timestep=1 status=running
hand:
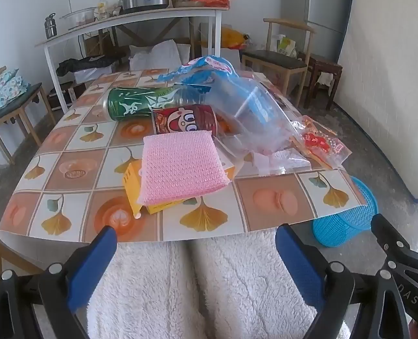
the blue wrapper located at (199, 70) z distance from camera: 252mm.
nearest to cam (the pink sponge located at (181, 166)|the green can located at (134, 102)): The pink sponge.
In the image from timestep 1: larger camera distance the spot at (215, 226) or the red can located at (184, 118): The red can located at (184, 118).
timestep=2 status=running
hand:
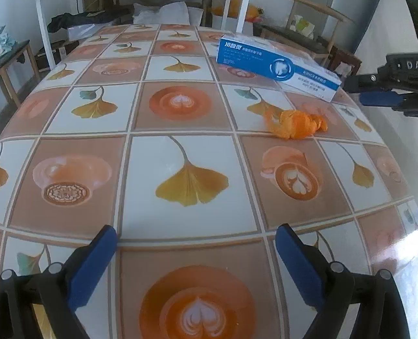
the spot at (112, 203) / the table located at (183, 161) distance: 64mm.
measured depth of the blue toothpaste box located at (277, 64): 258mm.
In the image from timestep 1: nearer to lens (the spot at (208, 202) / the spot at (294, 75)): The spot at (208, 202).
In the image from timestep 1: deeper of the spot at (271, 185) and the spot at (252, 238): The spot at (271, 185).
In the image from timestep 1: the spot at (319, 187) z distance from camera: 260mm.
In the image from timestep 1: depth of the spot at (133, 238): 200mm.
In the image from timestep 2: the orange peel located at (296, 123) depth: 182mm.
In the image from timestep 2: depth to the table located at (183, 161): 156mm.
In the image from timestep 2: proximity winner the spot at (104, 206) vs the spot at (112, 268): The spot at (112, 268).
